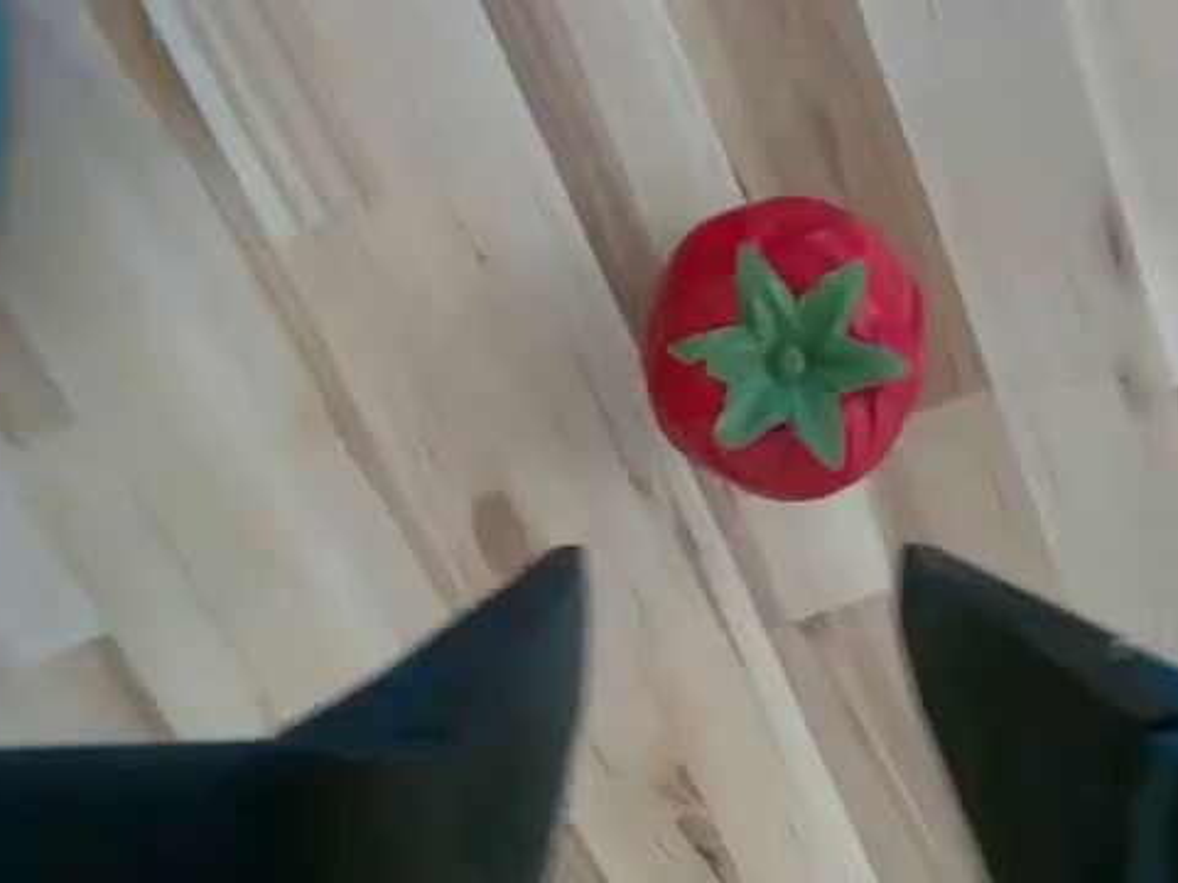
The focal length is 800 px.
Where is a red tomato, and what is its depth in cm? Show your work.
Pixel: (801, 371)
Edge pixels: (721, 473), (850, 214)
Span in the image = sqrt((850 - 721)**2 + (473 - 214)**2) = 289 px
Real span ~ 6.2 cm
Distance = focal length * real span / span in the image = 800 * 6.2 / 289 = 17.2 cm
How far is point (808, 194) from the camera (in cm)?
21.0
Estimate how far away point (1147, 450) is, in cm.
21.8
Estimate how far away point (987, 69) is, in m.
0.197
